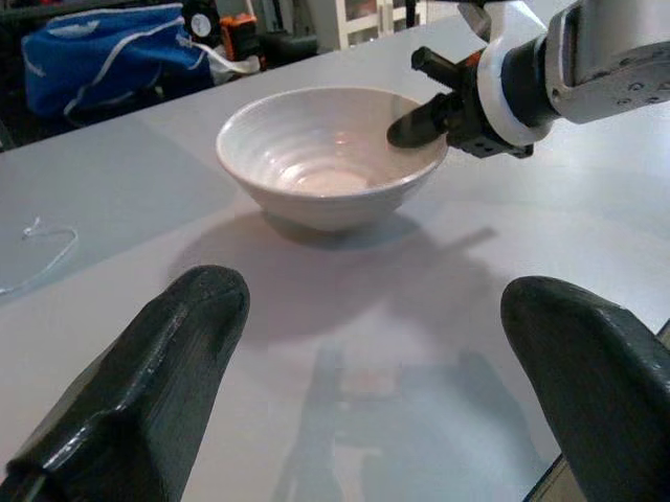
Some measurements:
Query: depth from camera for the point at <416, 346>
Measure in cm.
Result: About 24.3 centimeters from the camera.
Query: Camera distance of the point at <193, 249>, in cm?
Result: Its depth is about 33.4 centimeters.
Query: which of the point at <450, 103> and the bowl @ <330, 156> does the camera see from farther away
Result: It would be the bowl @ <330, 156>.
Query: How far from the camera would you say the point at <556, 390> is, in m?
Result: 0.081 meters or so.
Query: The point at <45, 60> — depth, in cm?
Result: Roughly 65.8 centimeters from the viewpoint.
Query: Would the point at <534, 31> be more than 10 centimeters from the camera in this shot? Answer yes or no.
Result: Yes
